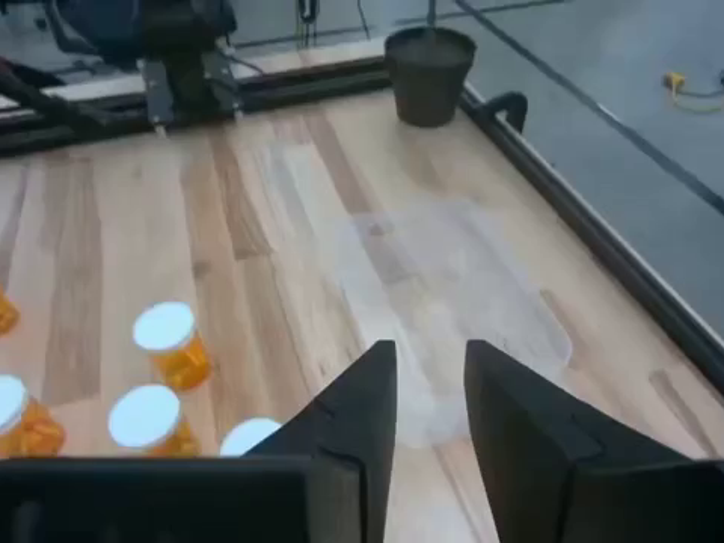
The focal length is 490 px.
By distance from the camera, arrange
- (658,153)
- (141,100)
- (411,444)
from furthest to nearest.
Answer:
1. (658,153)
2. (141,100)
3. (411,444)

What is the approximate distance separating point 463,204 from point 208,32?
0.39 metres

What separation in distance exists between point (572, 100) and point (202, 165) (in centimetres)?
231.3

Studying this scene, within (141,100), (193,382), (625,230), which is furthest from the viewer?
(625,230)

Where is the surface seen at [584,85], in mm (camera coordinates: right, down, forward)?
(1178, -986, 2528)

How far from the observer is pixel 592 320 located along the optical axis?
0.45 metres

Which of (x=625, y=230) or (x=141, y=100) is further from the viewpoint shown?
(x=625, y=230)

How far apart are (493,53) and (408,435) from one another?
2902 millimetres

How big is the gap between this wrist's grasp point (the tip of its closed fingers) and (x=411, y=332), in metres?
0.34

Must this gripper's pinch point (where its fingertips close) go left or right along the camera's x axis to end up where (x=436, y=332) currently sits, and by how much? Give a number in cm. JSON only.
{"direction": "right", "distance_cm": 5.3}

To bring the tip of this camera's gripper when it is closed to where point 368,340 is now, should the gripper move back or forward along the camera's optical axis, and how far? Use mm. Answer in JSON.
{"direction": "forward", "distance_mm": 336}

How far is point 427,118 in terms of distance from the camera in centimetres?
66.8

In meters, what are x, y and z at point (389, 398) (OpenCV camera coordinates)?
(0.005, 0.021, 0.081)

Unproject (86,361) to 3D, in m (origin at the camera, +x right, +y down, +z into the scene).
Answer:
(-0.241, 0.079, 0.439)

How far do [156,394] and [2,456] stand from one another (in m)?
0.13

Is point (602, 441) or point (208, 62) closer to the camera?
point (602, 441)

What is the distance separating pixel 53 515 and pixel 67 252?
1.886 feet

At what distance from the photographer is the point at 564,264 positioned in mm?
499

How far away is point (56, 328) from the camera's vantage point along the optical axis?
1.524 feet

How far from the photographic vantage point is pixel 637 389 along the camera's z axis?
1.313 ft

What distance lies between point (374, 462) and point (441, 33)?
690mm

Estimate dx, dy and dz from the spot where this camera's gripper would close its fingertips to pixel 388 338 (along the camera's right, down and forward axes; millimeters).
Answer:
(9, 42, 336)

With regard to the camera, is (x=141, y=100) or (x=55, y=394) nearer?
(x=55, y=394)

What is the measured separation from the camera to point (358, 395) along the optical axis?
76mm

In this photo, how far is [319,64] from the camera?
0.77 metres

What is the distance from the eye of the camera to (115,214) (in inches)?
22.51

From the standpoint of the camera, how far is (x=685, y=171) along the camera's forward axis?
6.520 feet
